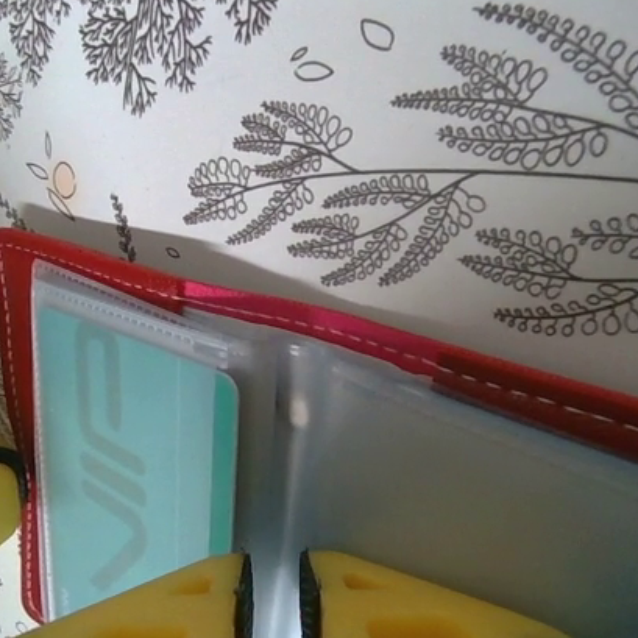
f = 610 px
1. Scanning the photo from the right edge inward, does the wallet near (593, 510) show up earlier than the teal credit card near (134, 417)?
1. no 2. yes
2
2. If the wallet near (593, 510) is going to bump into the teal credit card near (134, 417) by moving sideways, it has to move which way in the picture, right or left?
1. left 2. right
1
